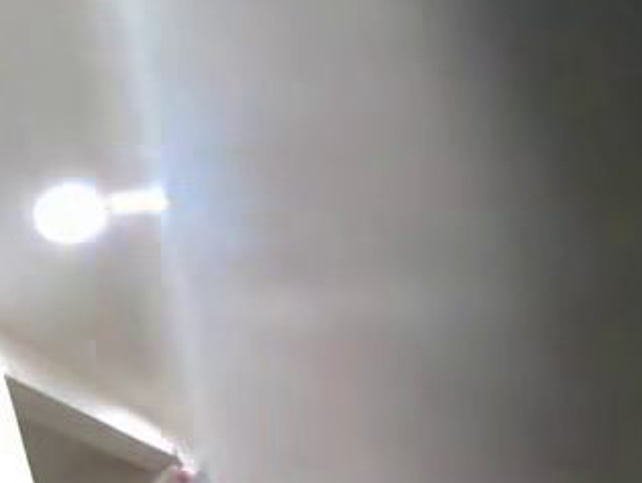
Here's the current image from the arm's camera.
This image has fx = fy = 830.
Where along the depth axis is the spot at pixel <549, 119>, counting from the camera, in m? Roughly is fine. about 0.09 m
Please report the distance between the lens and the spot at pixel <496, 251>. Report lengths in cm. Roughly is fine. about 9 cm
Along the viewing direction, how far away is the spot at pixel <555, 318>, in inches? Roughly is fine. about 3 in
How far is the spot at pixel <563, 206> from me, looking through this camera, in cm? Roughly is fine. about 9 cm
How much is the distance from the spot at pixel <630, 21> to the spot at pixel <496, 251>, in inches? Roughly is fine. about 1 in
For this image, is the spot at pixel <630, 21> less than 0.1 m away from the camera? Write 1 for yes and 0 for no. 1
